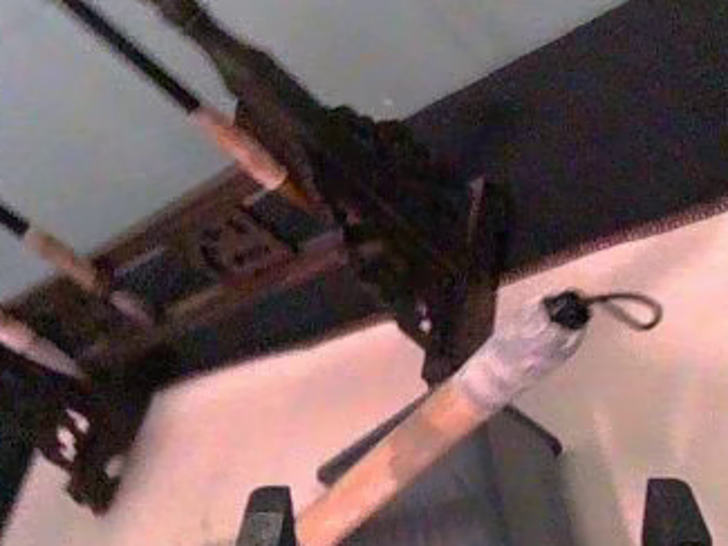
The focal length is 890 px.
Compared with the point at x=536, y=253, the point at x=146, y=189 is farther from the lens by 0.275 m.
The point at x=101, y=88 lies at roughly 0.556 m from the camera.
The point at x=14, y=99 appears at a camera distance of 0.585 m.
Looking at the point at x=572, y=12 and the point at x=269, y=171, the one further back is the point at x=572, y=12.
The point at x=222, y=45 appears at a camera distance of 0.280 m.
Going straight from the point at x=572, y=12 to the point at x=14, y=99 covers 0.366 m.
